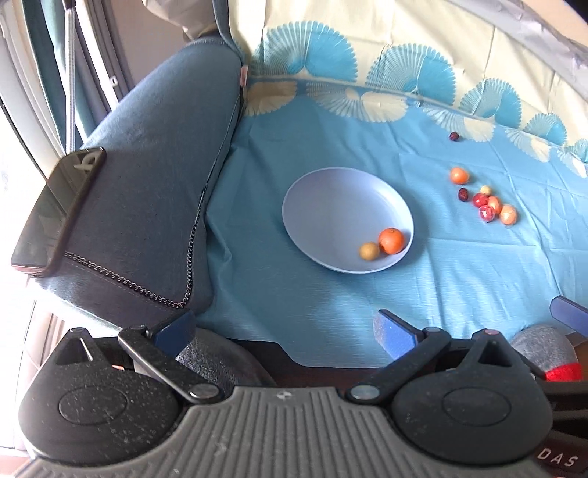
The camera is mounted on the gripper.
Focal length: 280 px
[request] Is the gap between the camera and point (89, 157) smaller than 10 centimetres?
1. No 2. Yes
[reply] 1
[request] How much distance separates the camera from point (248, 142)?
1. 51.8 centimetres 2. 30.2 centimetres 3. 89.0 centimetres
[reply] 1
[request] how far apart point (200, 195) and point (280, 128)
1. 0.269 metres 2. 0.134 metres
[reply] 1
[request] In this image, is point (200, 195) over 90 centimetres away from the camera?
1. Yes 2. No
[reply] 2
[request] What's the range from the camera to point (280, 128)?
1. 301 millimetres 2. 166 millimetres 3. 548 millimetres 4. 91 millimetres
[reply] 3
